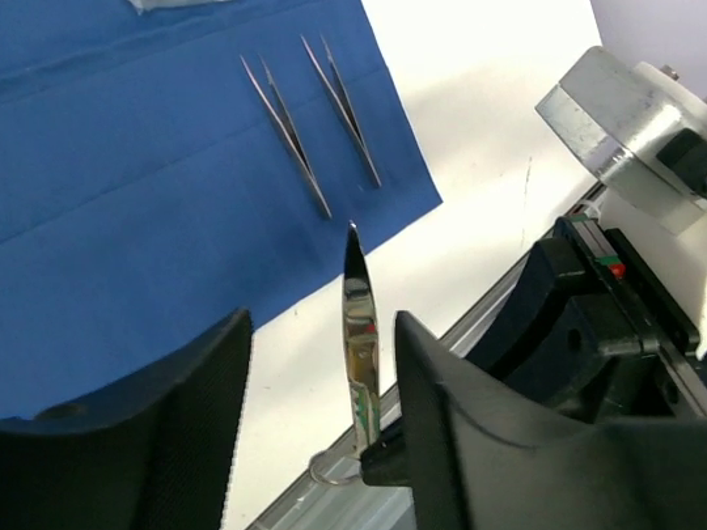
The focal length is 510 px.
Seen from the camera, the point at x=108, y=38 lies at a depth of 30.6 cm.
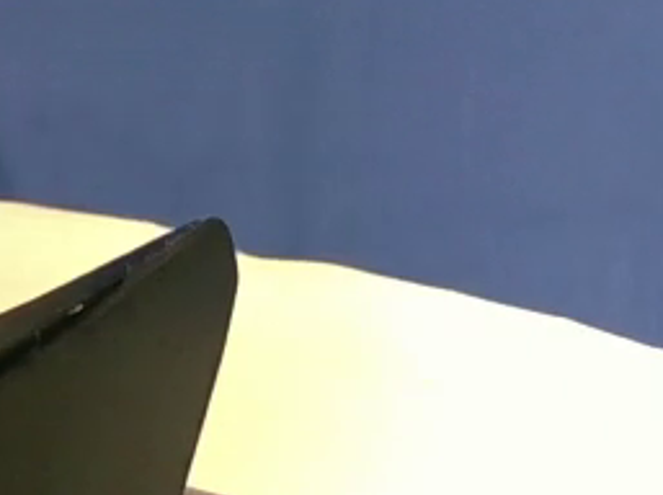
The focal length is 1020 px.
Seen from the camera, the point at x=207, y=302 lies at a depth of 14.7 cm.
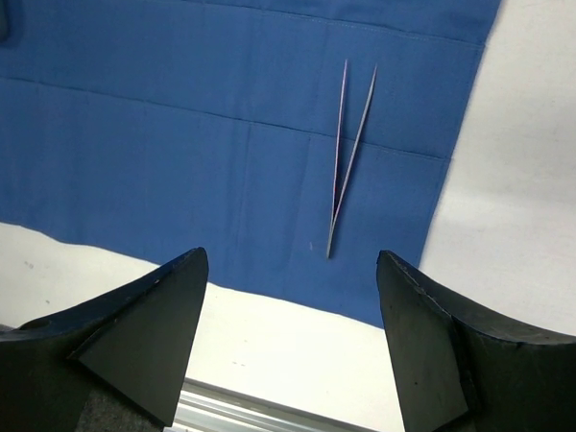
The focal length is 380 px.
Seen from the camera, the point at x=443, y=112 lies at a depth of 21.7 cm.
